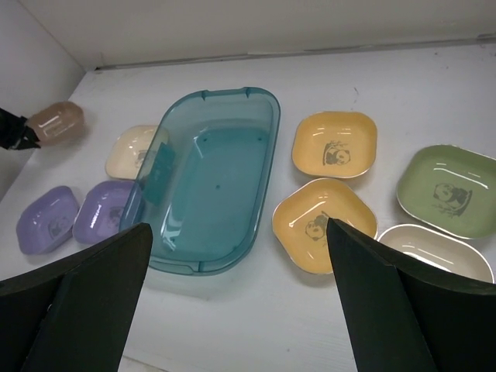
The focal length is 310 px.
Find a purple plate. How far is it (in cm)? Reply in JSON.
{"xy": [45, 222], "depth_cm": 68.5}
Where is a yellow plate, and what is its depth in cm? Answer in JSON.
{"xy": [300, 217], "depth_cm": 52.3}
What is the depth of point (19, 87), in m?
0.853
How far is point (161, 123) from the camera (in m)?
0.621
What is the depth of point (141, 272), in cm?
13.4
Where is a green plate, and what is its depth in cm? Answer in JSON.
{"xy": [446, 186], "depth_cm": 48.1}
